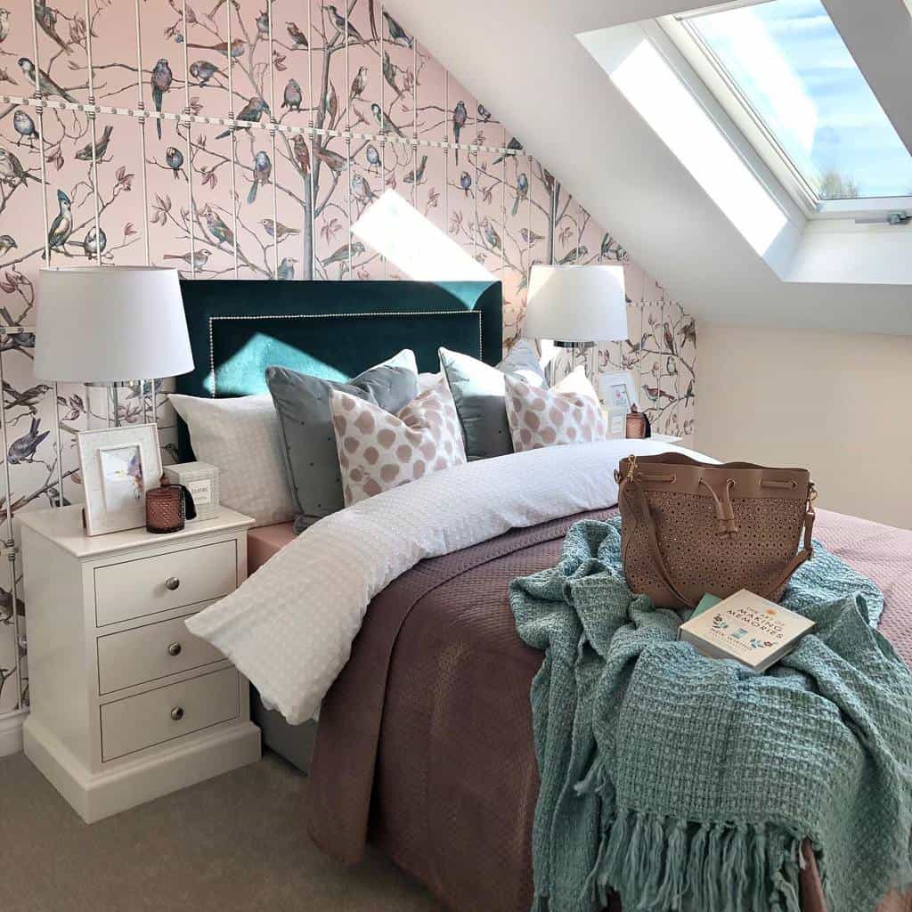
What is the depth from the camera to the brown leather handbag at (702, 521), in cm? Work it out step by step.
Opposite edges: (620, 524), (814, 524)
Actual size across the view ≈ 36.0 cm
Apparent size = 814 - 620 = 194 px
Focal length ≈ 990 px
Depth = focal length × actual size / apparent size = 990 × 36.0 / 194 = 183.7 cm
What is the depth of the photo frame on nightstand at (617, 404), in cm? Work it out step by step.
Opposite edges: (610, 372), (624, 436)
Actual size across the view ≈ 27.4 cm
Apparent size = √((624 - 610)² + (436 - 372)²) = 66 px
Depth = focal length × actual size / apparent size = 990 × 27.4 / 66 = 411.0 cm
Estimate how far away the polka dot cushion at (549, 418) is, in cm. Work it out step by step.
Opposite edges: (506, 413), (604, 413)
Actual size across the view ≈ 28.7 cm
Apparent size = 604 - 506 = 98 px
Depth = focal length × actual size / apparent size = 990 × 28.7 / 98 = 289.9 cm
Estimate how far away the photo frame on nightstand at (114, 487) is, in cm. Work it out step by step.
Opposite edges: (120, 426), (120, 531)
Actual size across the view ≈ 25.6 cm
Apparent size = 531 - 426 = 105 px
Depth = focal length × actual size / apparent size = 990 × 25.6 / 105 = 241.4 cm
